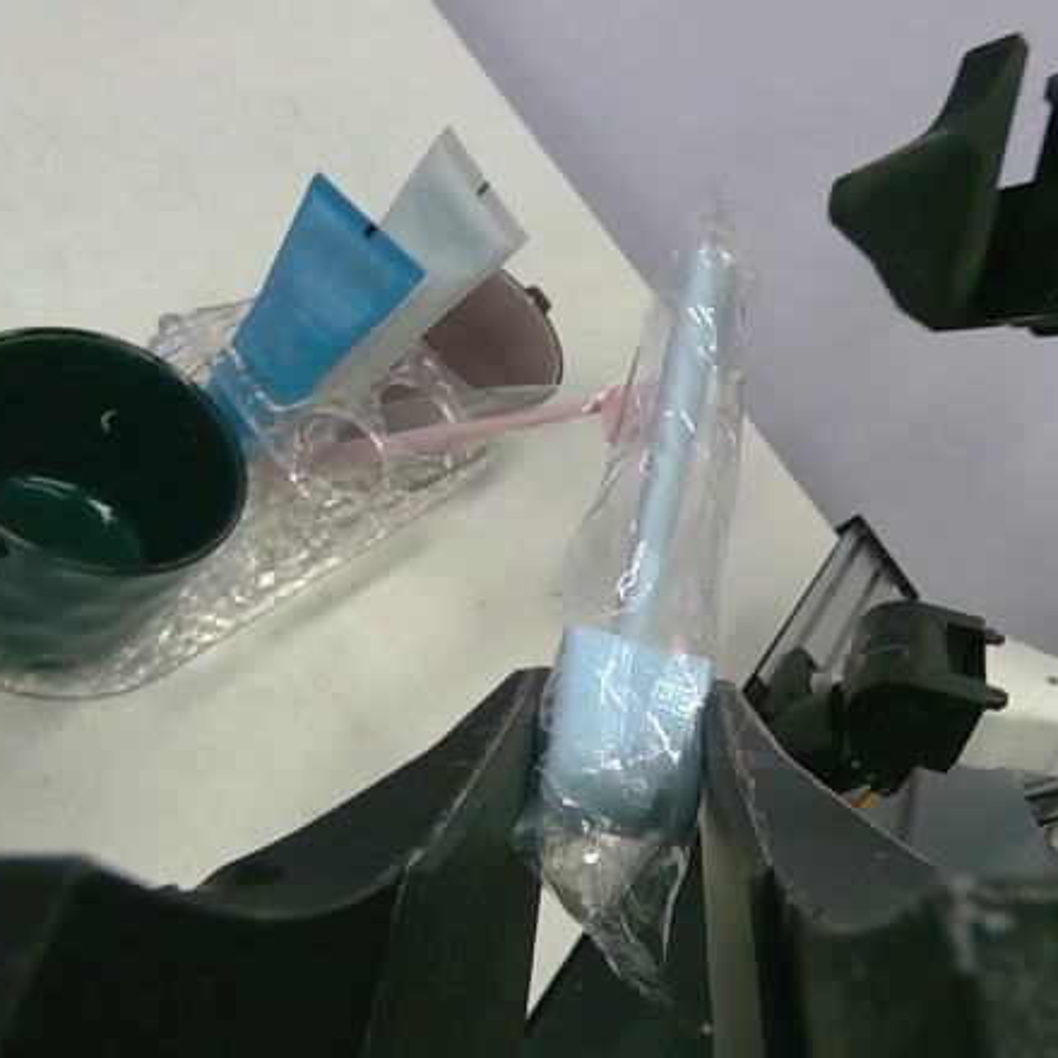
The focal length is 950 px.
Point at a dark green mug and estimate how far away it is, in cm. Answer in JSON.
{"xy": [73, 474], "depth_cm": 34.5}
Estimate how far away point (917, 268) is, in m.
0.296
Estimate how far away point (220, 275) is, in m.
0.464
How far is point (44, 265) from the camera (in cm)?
40.0
